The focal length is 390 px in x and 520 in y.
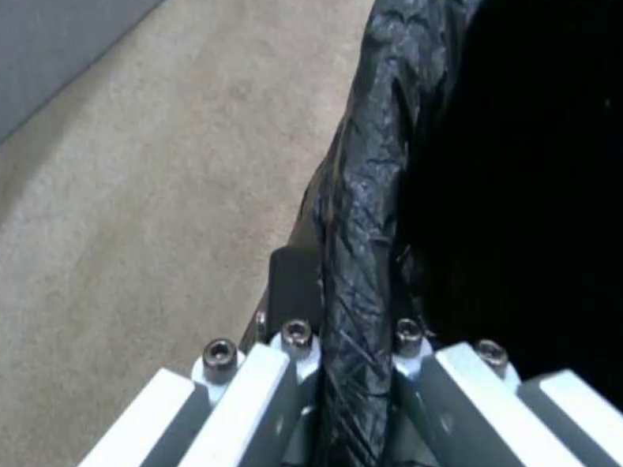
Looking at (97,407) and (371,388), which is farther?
(97,407)

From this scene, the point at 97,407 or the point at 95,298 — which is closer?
the point at 97,407

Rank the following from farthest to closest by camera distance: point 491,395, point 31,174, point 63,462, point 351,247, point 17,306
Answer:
point 31,174 → point 17,306 → point 63,462 → point 351,247 → point 491,395

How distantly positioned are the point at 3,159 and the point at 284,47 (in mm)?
432

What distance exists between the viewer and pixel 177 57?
23.97 inches

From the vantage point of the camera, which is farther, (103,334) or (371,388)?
(103,334)

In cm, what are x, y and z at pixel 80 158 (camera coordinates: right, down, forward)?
(-31.6, -7.7, 50.7)

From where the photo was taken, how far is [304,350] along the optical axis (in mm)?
91

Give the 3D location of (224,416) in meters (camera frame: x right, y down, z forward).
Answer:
(-0.016, 0.026, 0.071)

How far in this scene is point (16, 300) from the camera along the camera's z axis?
16.36 inches

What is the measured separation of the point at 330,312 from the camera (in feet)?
0.304

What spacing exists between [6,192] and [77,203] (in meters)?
0.090

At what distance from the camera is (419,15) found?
0.108 m

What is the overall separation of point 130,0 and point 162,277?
0.361m

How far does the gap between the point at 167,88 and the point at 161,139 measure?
0.076 meters

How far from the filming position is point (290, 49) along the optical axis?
0.654 meters

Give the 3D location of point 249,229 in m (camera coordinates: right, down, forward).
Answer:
(-0.082, -0.003, 0.502)

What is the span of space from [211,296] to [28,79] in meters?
0.334

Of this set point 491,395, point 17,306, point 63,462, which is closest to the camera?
point 491,395

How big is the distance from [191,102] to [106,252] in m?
0.215

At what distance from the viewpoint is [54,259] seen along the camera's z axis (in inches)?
17.47

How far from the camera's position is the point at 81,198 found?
0.484 metres

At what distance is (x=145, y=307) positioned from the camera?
0.439 metres
